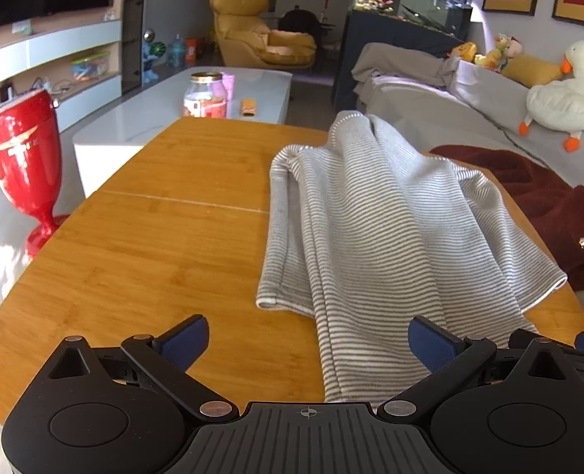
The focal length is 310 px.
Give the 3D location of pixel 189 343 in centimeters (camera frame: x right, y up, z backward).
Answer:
(-4.1, -4.2, -11.5)

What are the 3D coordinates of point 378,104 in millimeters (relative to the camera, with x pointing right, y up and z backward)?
(425, 667, -1432)

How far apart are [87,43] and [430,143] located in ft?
8.19

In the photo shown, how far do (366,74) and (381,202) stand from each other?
1991mm

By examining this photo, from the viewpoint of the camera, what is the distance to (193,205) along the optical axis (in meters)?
0.31

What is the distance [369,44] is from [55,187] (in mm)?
2163

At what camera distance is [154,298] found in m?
0.21

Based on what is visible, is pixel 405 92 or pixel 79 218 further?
pixel 405 92

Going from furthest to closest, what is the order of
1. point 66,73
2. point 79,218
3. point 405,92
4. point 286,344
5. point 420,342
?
1. point 66,73
2. point 405,92
3. point 79,218
4. point 286,344
5. point 420,342

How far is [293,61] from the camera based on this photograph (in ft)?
7.06

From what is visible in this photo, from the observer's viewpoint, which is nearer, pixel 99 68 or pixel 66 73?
pixel 66 73

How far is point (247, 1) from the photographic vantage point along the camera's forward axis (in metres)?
2.19

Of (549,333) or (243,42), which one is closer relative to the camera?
(549,333)

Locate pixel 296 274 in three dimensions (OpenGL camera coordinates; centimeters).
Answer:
(0.3, -2.9, -23.7)

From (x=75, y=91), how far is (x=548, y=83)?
2.99m

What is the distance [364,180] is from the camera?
0.29 meters

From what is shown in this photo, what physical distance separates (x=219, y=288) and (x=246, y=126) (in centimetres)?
34.9

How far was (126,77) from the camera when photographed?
2430 millimetres

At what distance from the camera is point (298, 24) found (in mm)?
3065

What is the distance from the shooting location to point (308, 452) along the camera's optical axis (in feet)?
0.16

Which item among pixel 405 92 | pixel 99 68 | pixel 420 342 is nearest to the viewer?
pixel 420 342

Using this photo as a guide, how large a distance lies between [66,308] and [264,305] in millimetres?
157

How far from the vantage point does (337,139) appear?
0.35 metres
